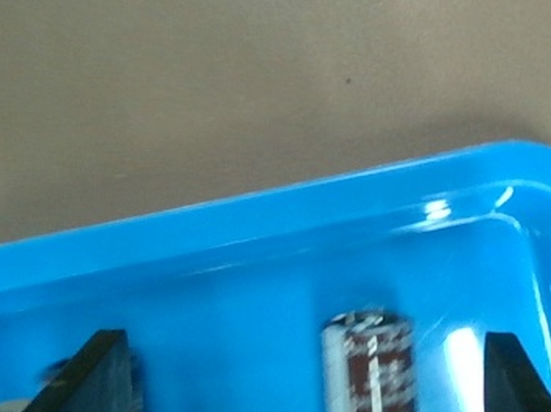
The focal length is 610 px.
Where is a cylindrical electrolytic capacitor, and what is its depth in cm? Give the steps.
Position in the image: (372, 394)
Endpoints: (326, 399), (416, 394)
Size in pixels = sqrt((416 - 326)^2 + (399 - 394)^2) = 90 px
Real size ≈ 2.8 cm
Distance from the camera = focal length * real size / size in pixels = 610 * 2.8 / 90 = 19.0 cm
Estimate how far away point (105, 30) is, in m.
0.223
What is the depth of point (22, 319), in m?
0.215
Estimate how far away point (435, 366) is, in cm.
21.2
